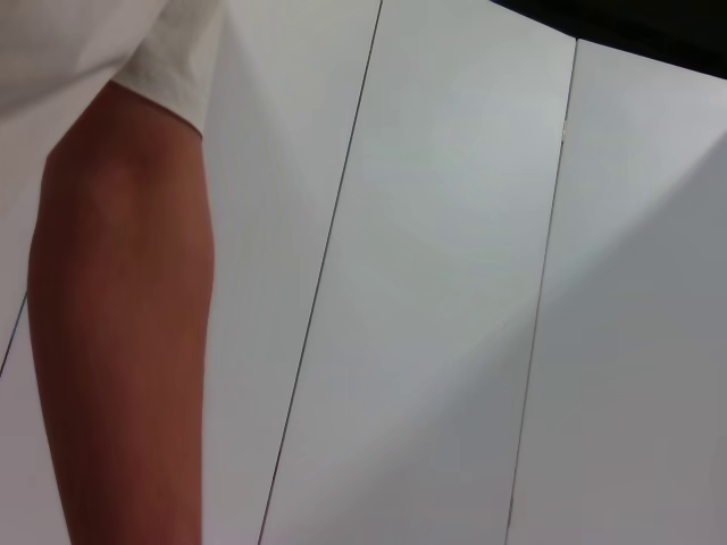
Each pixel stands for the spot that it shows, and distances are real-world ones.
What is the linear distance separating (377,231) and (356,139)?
5.96 inches

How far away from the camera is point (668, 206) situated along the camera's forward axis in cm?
122.9

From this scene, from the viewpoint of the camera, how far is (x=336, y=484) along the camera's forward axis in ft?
3.173

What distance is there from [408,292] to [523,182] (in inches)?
11.38

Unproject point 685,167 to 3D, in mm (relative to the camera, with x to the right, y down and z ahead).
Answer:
(594, -196, 1258)

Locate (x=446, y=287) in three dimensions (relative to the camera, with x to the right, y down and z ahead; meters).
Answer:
(0.144, 0.018, 1.083)

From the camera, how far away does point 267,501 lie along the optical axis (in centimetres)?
92.7

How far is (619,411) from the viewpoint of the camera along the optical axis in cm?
110.6

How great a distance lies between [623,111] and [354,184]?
0.538 meters

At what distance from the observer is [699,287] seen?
3.916 ft

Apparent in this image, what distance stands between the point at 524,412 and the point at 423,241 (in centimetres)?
30.9

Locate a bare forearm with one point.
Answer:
(119,329)

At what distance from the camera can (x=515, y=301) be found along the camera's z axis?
43.73 inches

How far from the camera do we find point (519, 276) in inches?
44.19

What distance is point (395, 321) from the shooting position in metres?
1.046
